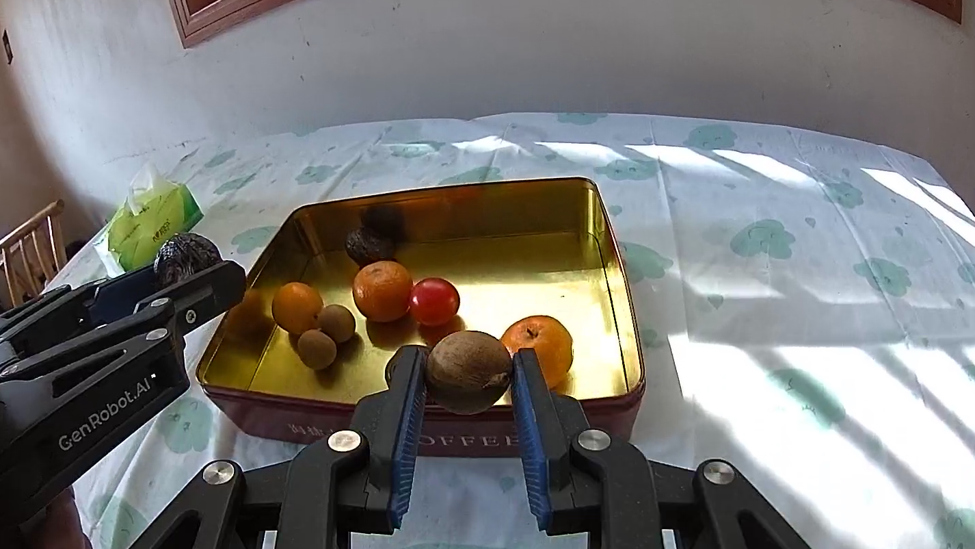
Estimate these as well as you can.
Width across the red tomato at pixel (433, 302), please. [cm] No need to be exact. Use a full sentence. For the red tomato at pixel (433, 302), the width is 3 cm.
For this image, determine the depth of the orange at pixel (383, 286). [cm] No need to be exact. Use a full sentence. The z-distance from the camera to the orange at pixel (383, 286) is 26 cm.
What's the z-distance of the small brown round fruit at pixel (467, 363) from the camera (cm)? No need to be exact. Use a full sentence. The distance between the lens and the small brown round fruit at pixel (467, 363) is 11 cm.
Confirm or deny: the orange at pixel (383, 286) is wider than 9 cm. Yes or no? No
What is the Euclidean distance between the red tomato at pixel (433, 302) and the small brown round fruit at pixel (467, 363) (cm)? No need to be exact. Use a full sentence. The red tomato at pixel (433, 302) and the small brown round fruit at pixel (467, 363) are 14 cm apart.
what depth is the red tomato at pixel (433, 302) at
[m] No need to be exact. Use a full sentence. In this image, the depth of the red tomato at pixel (433, 302) is roughly 0.25 m.
